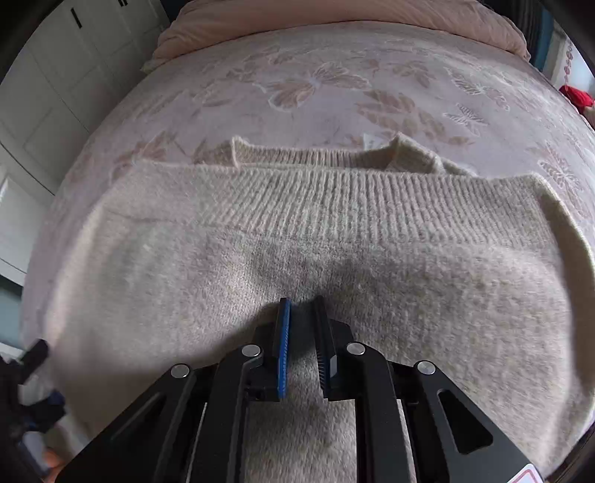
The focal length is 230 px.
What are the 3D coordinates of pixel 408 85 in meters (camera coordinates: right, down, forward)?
(0.160, -0.239, 0.245)

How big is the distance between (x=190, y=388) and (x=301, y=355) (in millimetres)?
60

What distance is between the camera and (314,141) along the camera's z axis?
216mm

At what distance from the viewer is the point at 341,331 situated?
0.296 feet

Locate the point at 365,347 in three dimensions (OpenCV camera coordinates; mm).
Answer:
(24, 36, 75)

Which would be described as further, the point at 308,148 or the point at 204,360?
the point at 308,148

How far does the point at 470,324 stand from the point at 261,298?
0.386ft

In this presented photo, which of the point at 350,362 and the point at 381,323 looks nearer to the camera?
the point at 350,362

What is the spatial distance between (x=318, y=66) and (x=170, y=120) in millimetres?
269

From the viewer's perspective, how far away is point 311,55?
1.090 feet

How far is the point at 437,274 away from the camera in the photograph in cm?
10.9

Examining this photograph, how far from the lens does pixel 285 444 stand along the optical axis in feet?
0.269

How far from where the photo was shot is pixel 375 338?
0.342 ft

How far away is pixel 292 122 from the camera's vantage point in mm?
235

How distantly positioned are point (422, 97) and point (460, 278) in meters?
0.268

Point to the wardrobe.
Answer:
(56, 86)

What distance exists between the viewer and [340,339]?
0.277 feet

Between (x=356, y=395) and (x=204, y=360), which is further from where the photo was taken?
(x=204, y=360)
